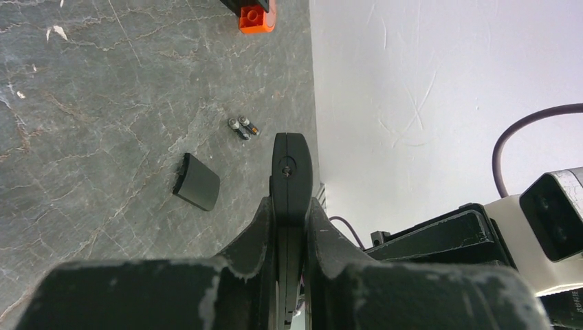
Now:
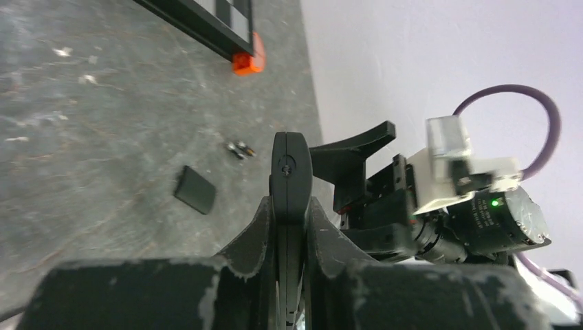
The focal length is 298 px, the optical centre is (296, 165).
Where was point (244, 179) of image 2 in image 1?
[246, 162]
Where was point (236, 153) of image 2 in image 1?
[241, 133]
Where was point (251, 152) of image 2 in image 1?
[255, 131]
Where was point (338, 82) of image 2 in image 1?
[338, 47]
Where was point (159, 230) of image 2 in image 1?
[157, 239]
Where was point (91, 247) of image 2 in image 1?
hidden
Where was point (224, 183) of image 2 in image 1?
[226, 169]
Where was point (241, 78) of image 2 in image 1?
[247, 37]
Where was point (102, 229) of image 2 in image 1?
[88, 253]
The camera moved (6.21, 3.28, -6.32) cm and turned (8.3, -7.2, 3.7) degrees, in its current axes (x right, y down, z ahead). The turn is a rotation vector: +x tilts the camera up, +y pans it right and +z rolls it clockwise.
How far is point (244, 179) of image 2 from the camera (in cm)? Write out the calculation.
In image 1: (246, 162)
Lens distortion: small
Corrected for the turn = (246, 162) rotated by (-8.3, 7.2, -3.7) degrees = (285, 207)
Disparity in x = 285 - 244 = 41 px
Pixels from centre = 285 - 296 = -11 px
Depth = (focal length × move right - pixels from centre × move ahead) / disparity = (298 × 6.21 - (-11) × (-6.32)) / 41 = (1850.58 - 69.52) / 41 = 1781.06 / 41 = 43.4 cm
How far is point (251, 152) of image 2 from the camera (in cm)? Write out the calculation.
In image 1: (255, 131)
Lens distortion: small
Corrected for the turn = (255, 131) rotated by (-8.3, 7.2, -3.7) degrees = (292, 176)
Disparity in x = 292 - 251 = 41 px
Pixels from centre = 292 - 296 = -4 px
Depth = (focal length × move right - pixels from centre × move ahead) / disparity = (298 × 6.21 - (-4) × (-6.32)) / 41 = (1850.58 - 25.28) / 41 = 1825.3 / 41 = 44.5 cm
